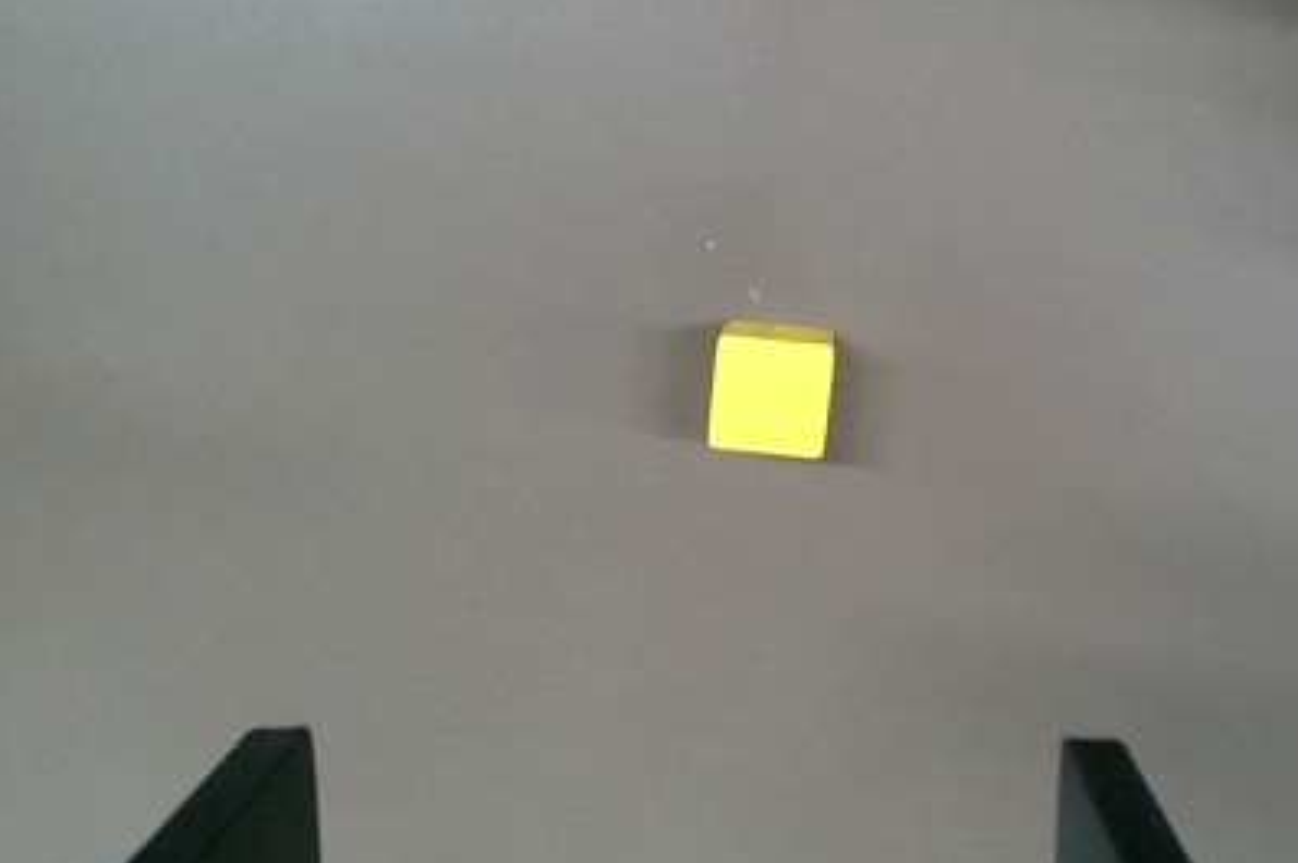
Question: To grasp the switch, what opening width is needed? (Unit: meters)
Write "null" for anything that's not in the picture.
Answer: null

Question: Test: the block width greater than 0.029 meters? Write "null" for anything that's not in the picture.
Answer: Yes.

